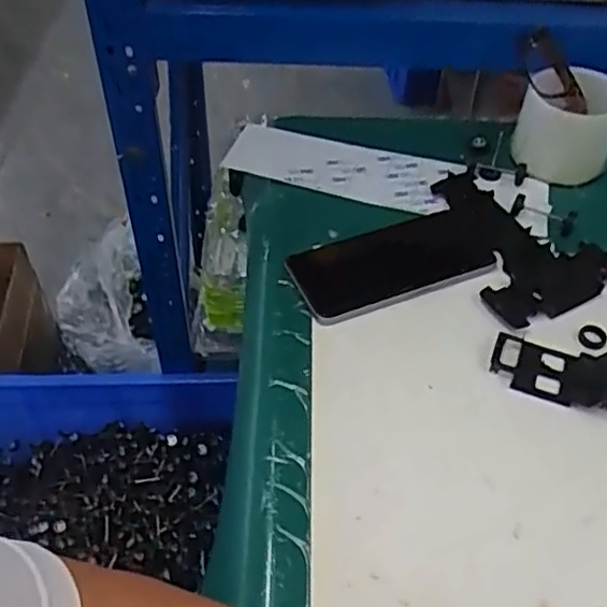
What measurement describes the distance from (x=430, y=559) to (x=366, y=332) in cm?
17.1

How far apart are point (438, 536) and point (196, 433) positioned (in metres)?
0.73

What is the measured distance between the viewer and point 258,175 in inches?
24.48

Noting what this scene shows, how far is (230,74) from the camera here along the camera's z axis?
0.92 metres

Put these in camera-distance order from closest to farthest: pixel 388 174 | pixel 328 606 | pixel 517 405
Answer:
pixel 328 606 < pixel 517 405 < pixel 388 174

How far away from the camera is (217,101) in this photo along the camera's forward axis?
3.370 feet

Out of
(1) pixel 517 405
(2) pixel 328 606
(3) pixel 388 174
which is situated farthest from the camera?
(3) pixel 388 174

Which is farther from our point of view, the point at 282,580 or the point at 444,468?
the point at 444,468

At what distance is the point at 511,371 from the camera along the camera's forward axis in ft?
1.56

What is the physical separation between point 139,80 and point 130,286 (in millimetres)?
650

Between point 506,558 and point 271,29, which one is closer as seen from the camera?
point 506,558

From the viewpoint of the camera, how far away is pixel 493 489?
42.7cm

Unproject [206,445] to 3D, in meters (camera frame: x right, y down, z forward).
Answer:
(-0.150, 0.221, 1.043)

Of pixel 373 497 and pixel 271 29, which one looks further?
pixel 271 29

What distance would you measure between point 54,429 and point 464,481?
81.2 cm

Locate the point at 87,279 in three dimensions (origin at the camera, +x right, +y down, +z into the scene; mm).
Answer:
(-387, -42, 1205)

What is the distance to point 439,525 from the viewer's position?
1.342ft

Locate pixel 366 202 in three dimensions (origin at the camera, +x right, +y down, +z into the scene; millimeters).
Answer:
(58, -92, 612)

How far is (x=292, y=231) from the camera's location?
572mm

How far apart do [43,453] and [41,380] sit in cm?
15.5

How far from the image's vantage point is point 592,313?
1.700 feet

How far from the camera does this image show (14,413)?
1042 mm

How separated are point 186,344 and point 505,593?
32.55 inches
